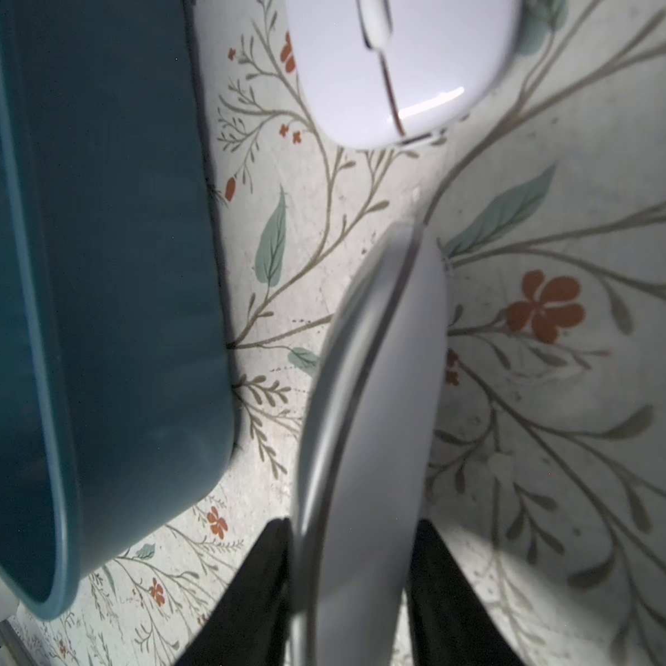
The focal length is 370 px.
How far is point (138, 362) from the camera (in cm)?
11.5
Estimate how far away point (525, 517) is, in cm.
9.2
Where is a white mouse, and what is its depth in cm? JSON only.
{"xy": [400, 63], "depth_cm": 7.9}
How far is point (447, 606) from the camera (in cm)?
6.5
